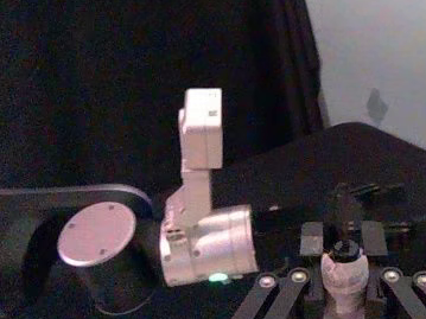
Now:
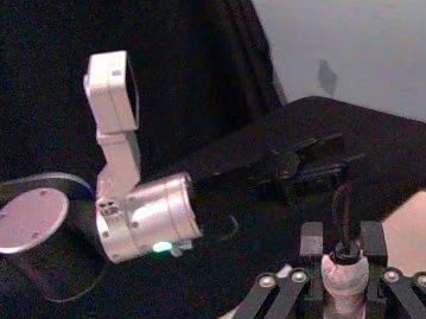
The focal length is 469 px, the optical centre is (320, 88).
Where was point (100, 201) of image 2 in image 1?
[168, 226]
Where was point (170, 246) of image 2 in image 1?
[225, 277]
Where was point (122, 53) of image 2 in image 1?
[217, 92]
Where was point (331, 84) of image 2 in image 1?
[380, 114]
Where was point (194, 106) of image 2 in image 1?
[238, 115]
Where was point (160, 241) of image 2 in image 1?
[218, 272]
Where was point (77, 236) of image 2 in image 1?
[139, 255]
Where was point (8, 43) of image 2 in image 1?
[75, 33]
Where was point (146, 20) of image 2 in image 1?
[206, 26]
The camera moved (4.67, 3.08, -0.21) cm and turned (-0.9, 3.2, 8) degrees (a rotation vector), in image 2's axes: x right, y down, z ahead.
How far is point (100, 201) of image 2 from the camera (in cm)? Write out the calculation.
Match in image 1: (168, 226)
Lens distortion: small
With the camera's turn undone = (168, 226) rotated by (0.9, -3.2, -8) degrees = (160, 242)
Disparity in x = 160 - 100 = 60 px
Pixels from centre = 160 - 320 = -160 px
Depth = (focal length * move right - pixels from centre * move ahead) / disparity = (469 * 4.67 - (-160) * (-0.21)) / 60 = (2190.23 - 33.6) / 60 = 2156.63 / 60 = 35.9 cm
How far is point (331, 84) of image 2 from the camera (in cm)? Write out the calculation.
Match in image 1: (380, 114)
Lens distortion: small
With the camera's turn undone = (380, 114) rotated by (0.9, -3.2, -8) degrees = (356, 100)
Disparity in x = 356 - 331 = 25 px
Pixels from centre = 356 - 320 = 36 px
Depth = (focal length * move right - pixels from centre * move ahead) / disparity = (469 * 4.67 - 36 * (-0.21)) / 25 = (2190.23 - (-7.56)) / 25 = 2197.79 / 25 = 87.9 cm
